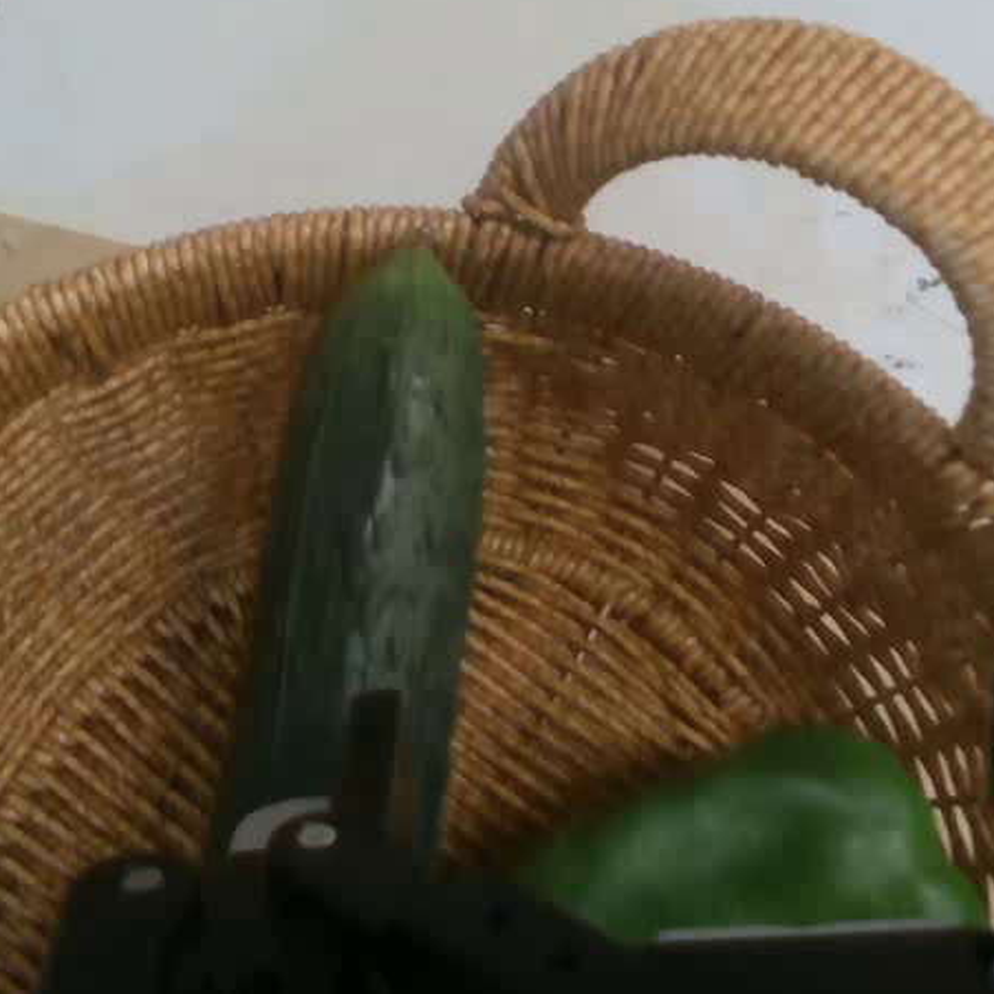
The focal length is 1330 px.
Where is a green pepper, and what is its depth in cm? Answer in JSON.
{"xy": [779, 838], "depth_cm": 21.9}
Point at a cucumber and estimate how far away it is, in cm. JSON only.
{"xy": [384, 499], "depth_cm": 21.2}
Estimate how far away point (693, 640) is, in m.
0.291
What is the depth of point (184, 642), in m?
0.289
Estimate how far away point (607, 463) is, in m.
0.293
